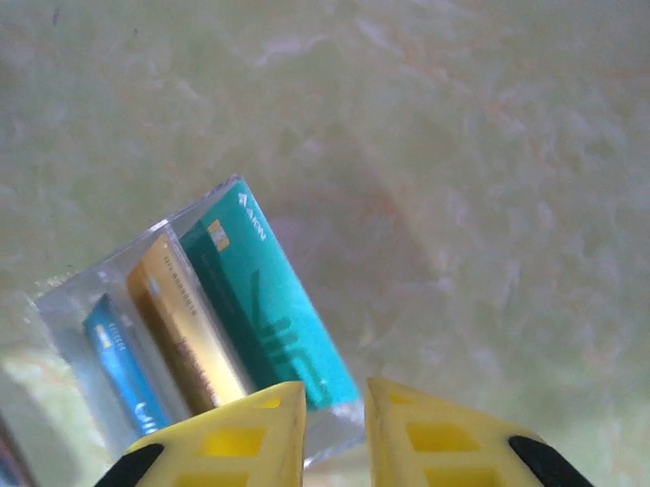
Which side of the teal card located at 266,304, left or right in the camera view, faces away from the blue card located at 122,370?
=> Right.
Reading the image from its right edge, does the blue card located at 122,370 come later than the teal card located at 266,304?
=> Yes.
